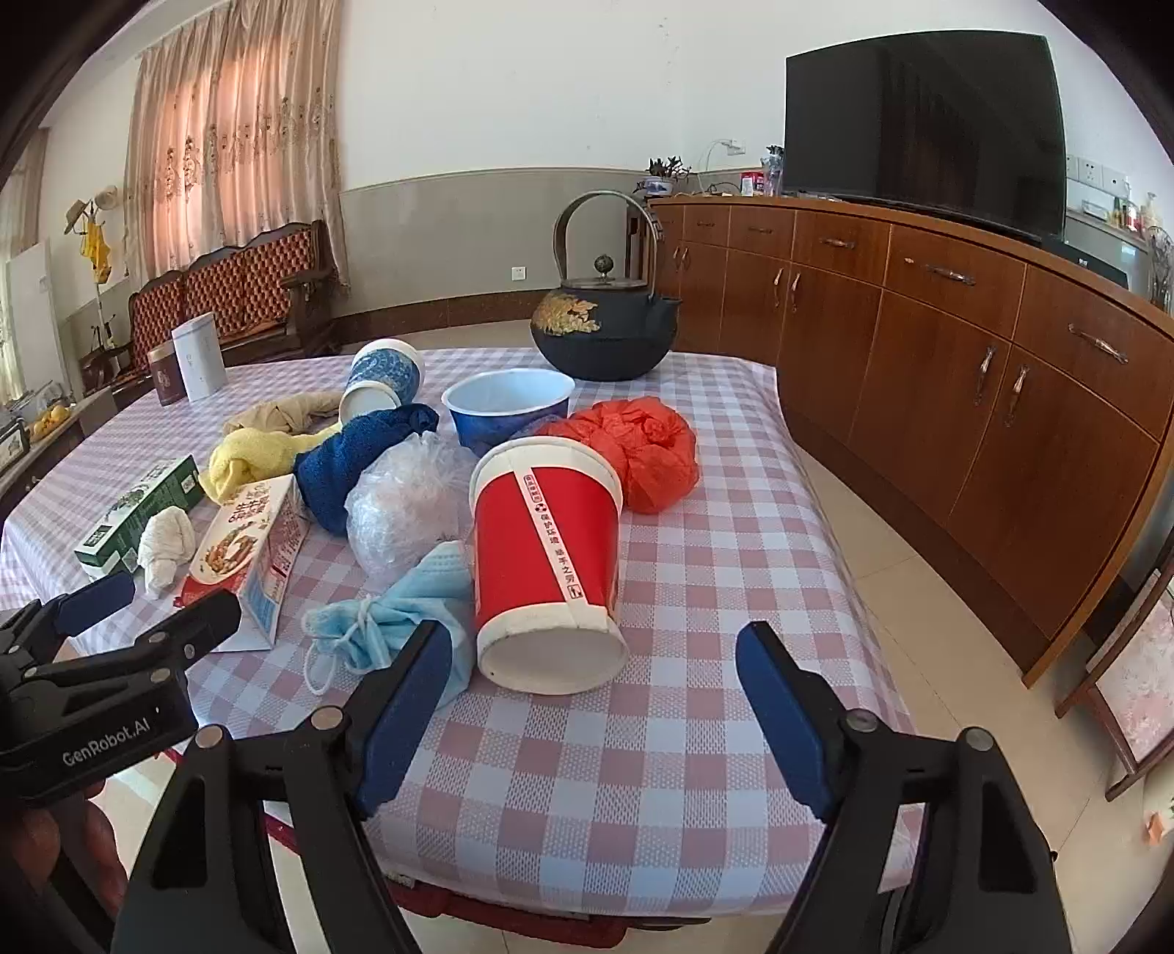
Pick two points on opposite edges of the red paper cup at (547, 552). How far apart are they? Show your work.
Actual size ≈ 10.0 cm
Edges: (543, 436), (553, 694)
Apparent size = √((553 - 543)² + (694 - 436)²) = 258 px
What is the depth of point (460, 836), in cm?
11.4
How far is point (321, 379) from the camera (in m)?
0.495
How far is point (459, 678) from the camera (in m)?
0.157
